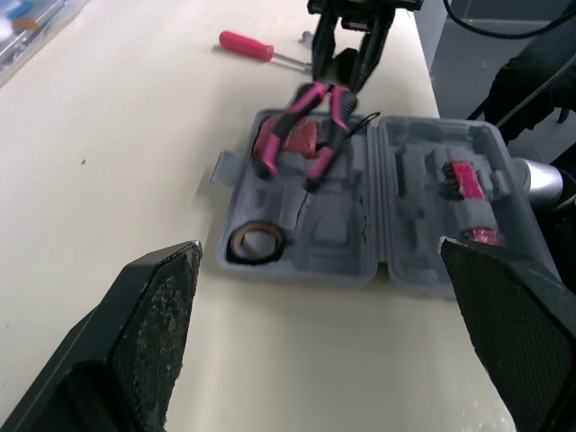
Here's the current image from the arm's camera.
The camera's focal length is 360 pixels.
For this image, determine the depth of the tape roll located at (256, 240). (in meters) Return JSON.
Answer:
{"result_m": 0.263}
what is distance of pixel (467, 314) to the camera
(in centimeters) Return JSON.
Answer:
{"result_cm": 8.9}
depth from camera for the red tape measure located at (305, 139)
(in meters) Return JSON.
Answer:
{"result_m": 0.324}
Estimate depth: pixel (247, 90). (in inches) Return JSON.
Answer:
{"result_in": 16.2}
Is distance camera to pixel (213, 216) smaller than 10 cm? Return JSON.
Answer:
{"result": false}
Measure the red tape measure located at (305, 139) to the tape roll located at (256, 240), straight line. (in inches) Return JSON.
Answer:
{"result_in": 4.5}
